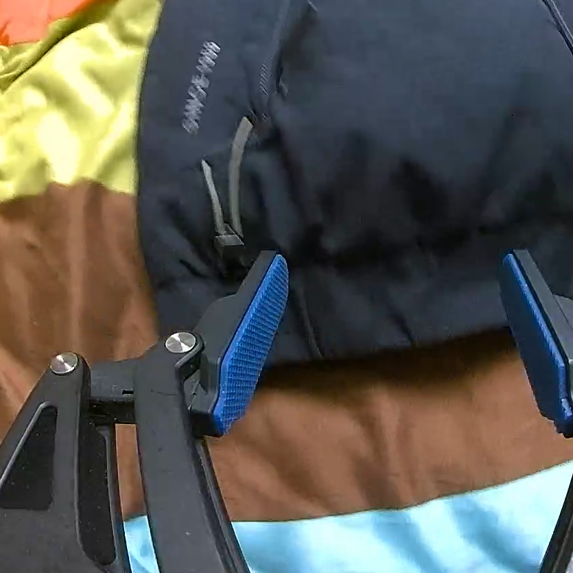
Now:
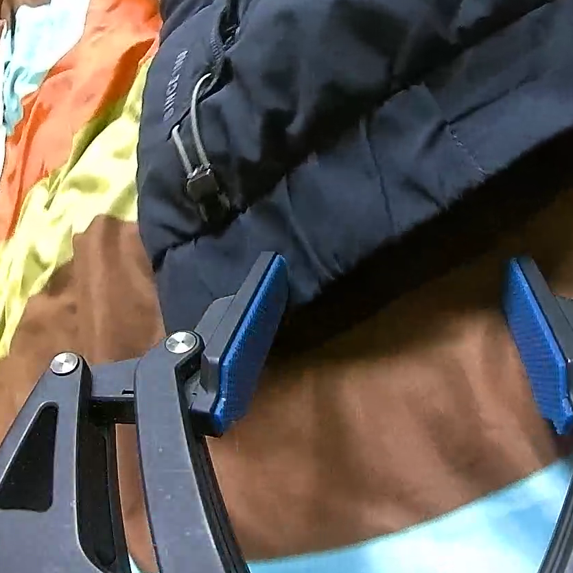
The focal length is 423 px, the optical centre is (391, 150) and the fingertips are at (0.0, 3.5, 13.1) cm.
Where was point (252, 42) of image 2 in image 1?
[312, 138]
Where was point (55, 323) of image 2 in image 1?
[9, 254]
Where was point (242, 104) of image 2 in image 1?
[283, 187]
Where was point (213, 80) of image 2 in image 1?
[257, 136]
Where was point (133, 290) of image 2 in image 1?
[112, 269]
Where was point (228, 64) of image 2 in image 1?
[278, 135]
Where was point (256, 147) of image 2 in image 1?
[288, 241]
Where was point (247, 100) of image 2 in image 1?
[290, 189]
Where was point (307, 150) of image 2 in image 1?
[329, 261]
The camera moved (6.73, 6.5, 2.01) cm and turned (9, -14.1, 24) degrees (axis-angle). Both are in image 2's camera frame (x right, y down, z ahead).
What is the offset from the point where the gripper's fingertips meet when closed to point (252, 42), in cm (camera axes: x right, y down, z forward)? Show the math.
Match in image 1: (312, 138)
Lens distortion: small
Corrected for the turn = (312, 138) rotated by (-9, 14.1, -24) degrees = (430, 214)
Disparity in x = 430 − 252 = 178 px
Pixels from centre = 430 − 391 = 39 px
Depth = (focal length × move right − pixels from centre × move ahead) / disparity = (423 × 6.73 − 39 × 2.01) / 178 = (2846.79 − 78.39) / 178 = 2768.4 / 178 = 15.6 cm
Right of the camera ≈ -5.4 cm
Down from the camera ≈ -4.2 cm
Offset = (right, down, depth) − fingertips = (-5.4, -4.2, 15.6) − (0.0, 3.5, 13.1) = (-5.4, -7.7, 2.5) cm
Between the fingers? no
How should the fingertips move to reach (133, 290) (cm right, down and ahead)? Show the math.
Match in image 1: (112, 269)
Lens distortion: significant, but it mostly cancels in the depth
Corrected for the turn = (112, 269) rotated by (-9, 14.1, -24) degrees = (306, 407)
Disparity in x = 306 − 133 = 173 px
Pixels from centre = 306 − 391 = -85 px
Depth = (focal length × move right − pixels from centre × move ahead) / disparity = (423 × 6.73 − (-85) × 2.01) / 173 = (2846.79 − (-170.85)) / 173 = 3017.64 / 173 = 17.4 cm
Right of the camera ≈ -12.9 cm
Down from the camera ≈ 7.0 cm
Offset = (right, down, depth) − fingertips = (-12.9, 7.0, 17.4) − (0.0, 3.5, 13.1) = (-12.9, 3.5, 4.3) cm
Between the fingers? no
